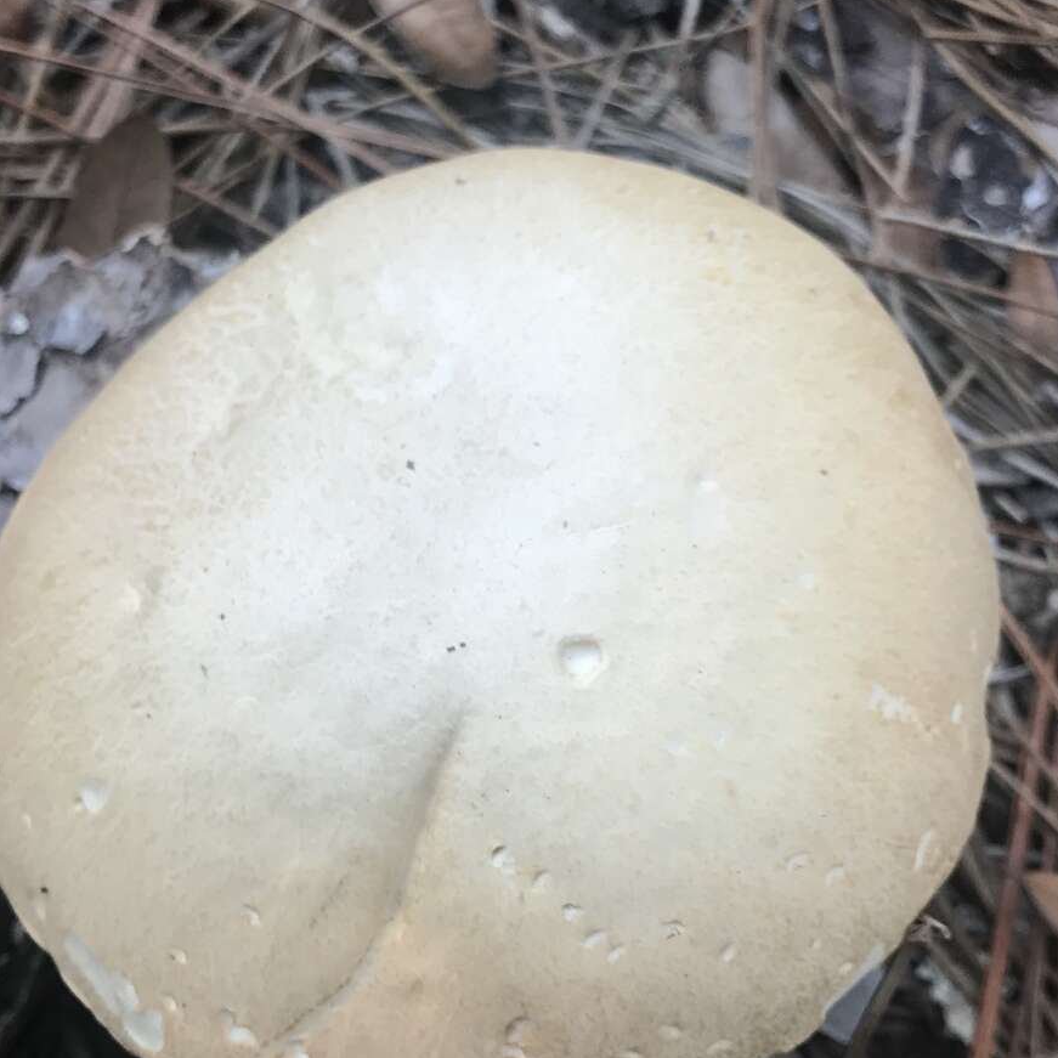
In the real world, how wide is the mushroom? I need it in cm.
11.6
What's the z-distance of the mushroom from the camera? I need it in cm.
19.8
